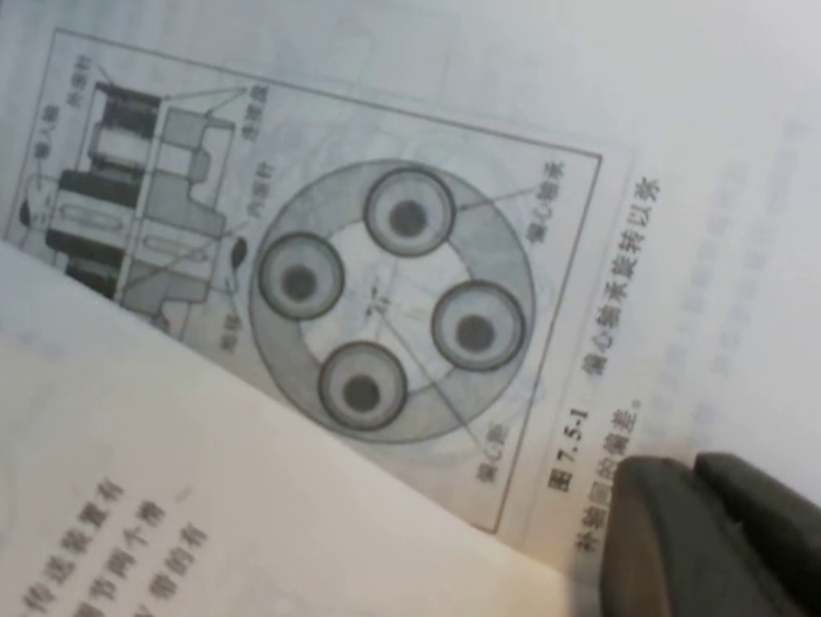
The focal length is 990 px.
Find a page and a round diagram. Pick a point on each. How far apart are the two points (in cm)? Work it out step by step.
Page: pixel (445, 157), depth ≈ 11.6 cm
Round diagram: pixel (394, 292), depth ≈ 11.9 cm
Difference across the image ≈ 1.7 cm
Depth difference = 11.9 − 11.6 = 0.3 cm
Distance = √(difference across the image² + depth difference²) = √(1.7² + 0.3²) = 1.7 cm
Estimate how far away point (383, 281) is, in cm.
12.0
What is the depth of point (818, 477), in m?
0.11
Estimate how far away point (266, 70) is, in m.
0.12
